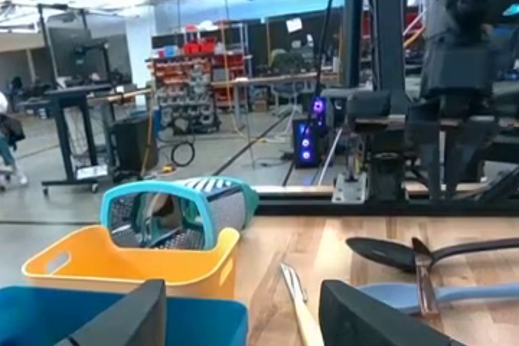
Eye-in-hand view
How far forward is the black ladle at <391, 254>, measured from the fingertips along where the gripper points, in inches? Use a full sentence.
Along where the gripper points, the separation between its tips and the black ladle at <391, 254> is 13.2 in.
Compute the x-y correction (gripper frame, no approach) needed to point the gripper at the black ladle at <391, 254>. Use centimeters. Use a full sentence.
The sideways and vertical offset from the gripper's axis to the black ladle at <391, 254> is 18.1 cm right and 14.0 cm down.
